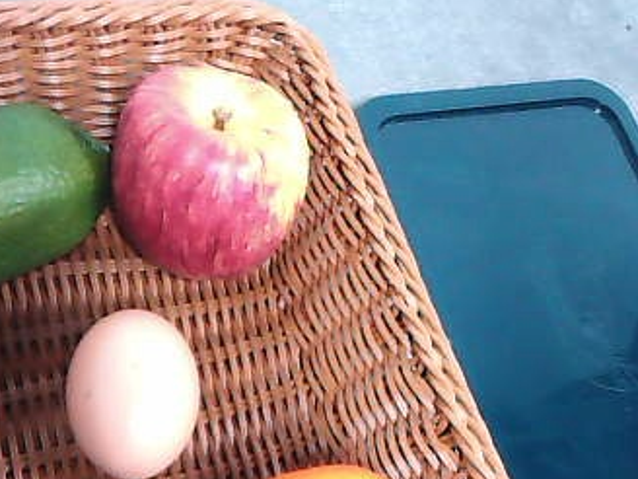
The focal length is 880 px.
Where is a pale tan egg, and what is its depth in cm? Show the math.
Position in the image: (131, 384)
Endpoints: (67, 395), (199, 395)
Apparent size = 199 - 67 = 132 px
Physical size ≈ 4.2 cm
Distance from the camera = focal length × physical size / apparent size = 880 × 4.2 / 132 = 28.0 cm
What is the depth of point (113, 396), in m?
0.281
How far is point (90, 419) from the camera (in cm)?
28.2
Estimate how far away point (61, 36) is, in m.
0.329
